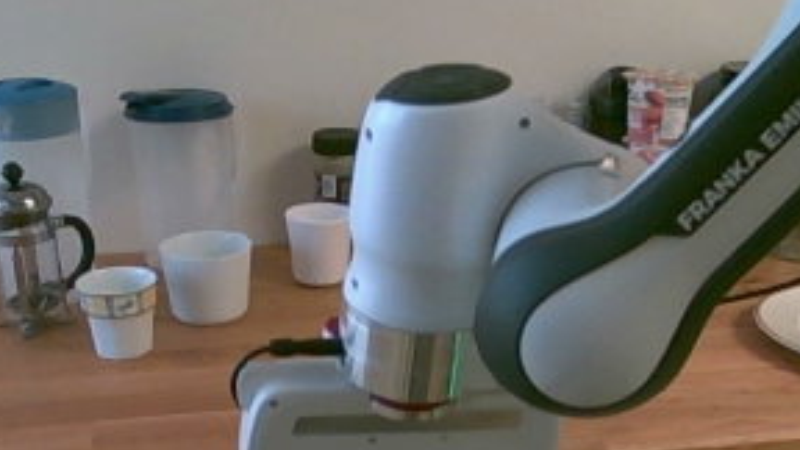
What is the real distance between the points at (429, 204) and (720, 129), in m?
0.158
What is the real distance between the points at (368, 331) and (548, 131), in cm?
14.6
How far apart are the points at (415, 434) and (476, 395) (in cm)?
4.8
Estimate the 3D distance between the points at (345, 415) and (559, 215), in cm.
20.1
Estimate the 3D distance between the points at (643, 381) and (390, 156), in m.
0.172
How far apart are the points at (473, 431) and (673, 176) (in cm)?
25.2
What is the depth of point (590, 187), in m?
0.557
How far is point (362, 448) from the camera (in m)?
0.683
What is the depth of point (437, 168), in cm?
56.5
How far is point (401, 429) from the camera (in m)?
0.680
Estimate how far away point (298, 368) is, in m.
0.660
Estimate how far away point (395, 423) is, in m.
0.680
